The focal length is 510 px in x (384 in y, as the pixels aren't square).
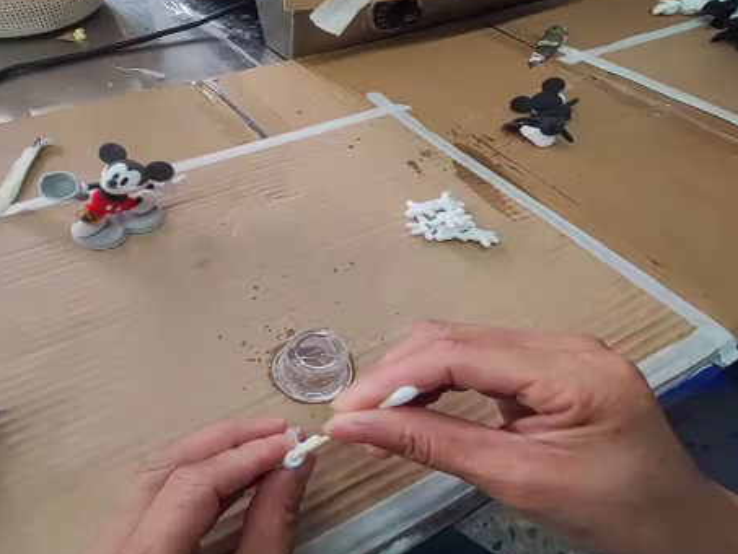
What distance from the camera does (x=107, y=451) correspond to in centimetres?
23.5

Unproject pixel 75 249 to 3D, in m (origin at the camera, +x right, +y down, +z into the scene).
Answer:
(-0.178, -0.020, 0.286)

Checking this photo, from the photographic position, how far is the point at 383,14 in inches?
17.13

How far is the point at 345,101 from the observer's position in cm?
40.5

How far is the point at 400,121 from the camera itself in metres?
0.396

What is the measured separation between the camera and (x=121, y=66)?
0.404m

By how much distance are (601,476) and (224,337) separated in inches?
6.96

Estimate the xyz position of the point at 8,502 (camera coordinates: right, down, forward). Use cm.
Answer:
(-15.2, 12.4, 22.0)

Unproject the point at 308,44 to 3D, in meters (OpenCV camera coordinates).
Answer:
(-0.054, -0.290, 0.434)

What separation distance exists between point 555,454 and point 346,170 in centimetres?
25.6

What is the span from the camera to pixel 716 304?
33.8cm

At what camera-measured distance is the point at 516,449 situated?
0.559 feet

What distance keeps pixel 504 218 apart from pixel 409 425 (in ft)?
0.721

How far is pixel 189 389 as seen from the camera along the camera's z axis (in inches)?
10.06

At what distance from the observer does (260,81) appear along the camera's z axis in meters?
0.409

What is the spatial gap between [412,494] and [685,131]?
0.406 metres

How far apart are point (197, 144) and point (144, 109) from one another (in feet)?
0.241
